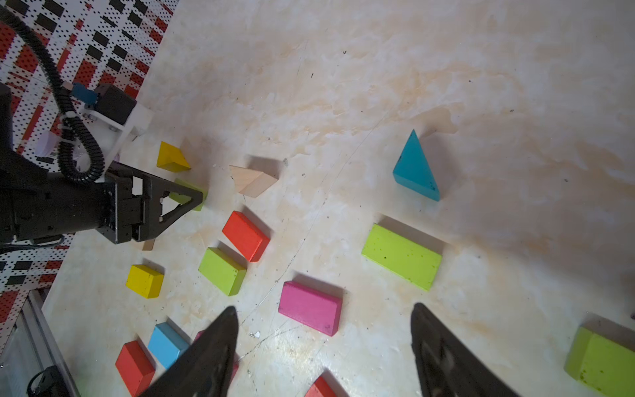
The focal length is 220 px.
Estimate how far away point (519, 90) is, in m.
0.19
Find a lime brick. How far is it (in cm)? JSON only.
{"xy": [408, 259], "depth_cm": 18.4}
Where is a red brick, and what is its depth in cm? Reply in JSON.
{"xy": [245, 236], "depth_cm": 26.2}
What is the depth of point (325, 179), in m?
0.25
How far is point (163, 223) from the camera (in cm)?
26.1
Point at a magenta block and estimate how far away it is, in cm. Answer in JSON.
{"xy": [307, 305], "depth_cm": 21.2}
